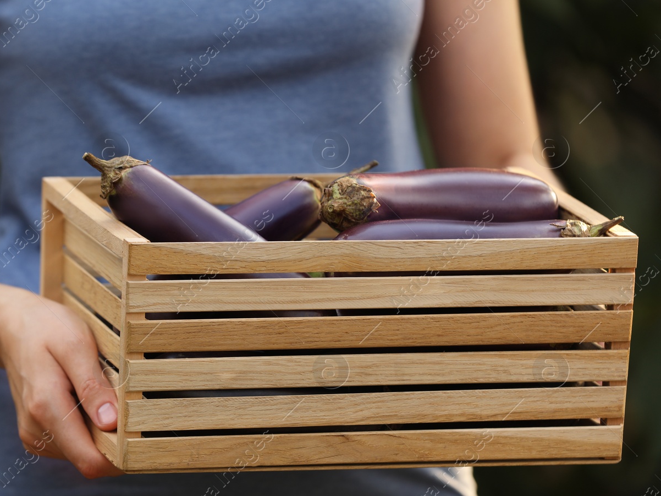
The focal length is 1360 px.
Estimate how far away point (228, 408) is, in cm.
87.9
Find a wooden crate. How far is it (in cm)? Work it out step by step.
Location: (379, 350)
Edges: (40, 288), (626, 363)
Span in pixels = √((626 − 40)² + (363 − 288)²) = 591 px
True span ≈ 39.0 cm
Distance from the camera = focal length × true span / span in pixels = 1360 × 39.0 / 591 = 89.7 cm
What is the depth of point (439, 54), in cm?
122.8
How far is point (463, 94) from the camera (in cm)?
122.1
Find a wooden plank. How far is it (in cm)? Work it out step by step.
Location: (383, 255)
Edges: (130, 259), (633, 251)
Span in pixels = √((633 − 130)² + (259 − 251)²) = 503 px
True span ≈ 32.5 cm
Distance from the camera = focal length × true span / span in pixels = 1360 × 32.5 / 503 = 87.9 cm
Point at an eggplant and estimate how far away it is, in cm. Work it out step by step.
Location: (474, 229)
Edges: (335, 237), (622, 219)
Span in pixels = √((622 − 335)² + (237 − 219)²) = 288 px
True span ≈ 19.6 cm
Distance from the camera = focal length × true span / span in pixels = 1360 × 19.6 / 288 = 92.6 cm
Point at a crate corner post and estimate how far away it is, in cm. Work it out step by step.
Location: (126, 360)
Edges: (124, 469), (130, 238)
Span in pixels = √((130 − 124)² + (469 − 238)²) = 231 px
True span ≈ 14.8 cm
Distance from the camera = focal length × true span / span in pixels = 1360 × 14.8 / 231 = 87.1 cm
